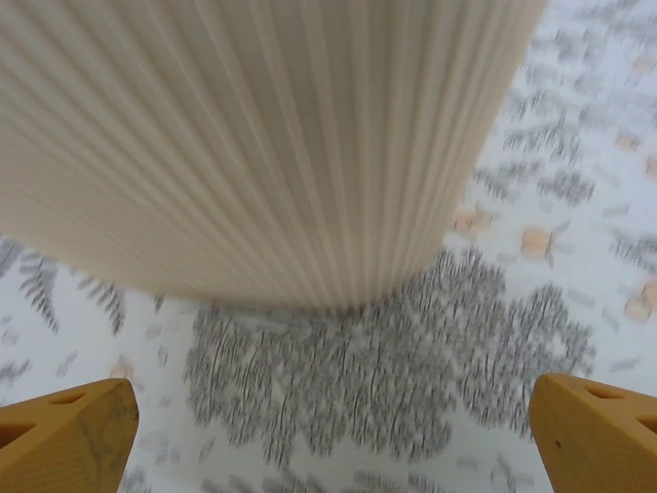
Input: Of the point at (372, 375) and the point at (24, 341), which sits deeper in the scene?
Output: point at (24, 341)
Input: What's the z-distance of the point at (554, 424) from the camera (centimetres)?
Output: 8
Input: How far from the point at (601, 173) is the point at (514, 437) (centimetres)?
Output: 12
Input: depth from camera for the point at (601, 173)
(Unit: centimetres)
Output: 18
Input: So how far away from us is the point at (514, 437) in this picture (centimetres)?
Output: 14
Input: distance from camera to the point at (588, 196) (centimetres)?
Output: 18
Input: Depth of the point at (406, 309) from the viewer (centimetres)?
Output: 16
